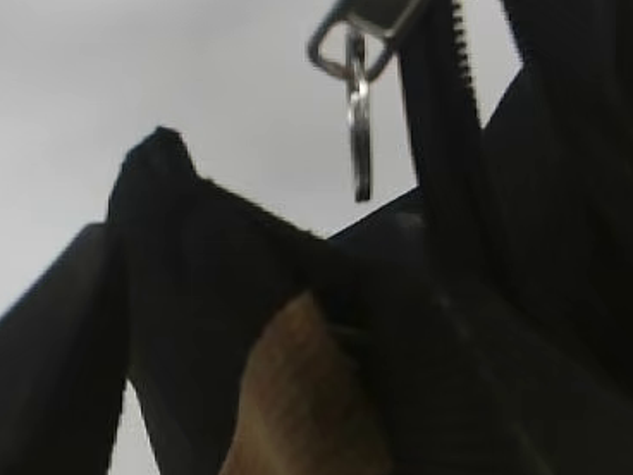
Would you say the bag at 546,358 is left or right of the gripper?
Answer:
The bag at 546,358? right.
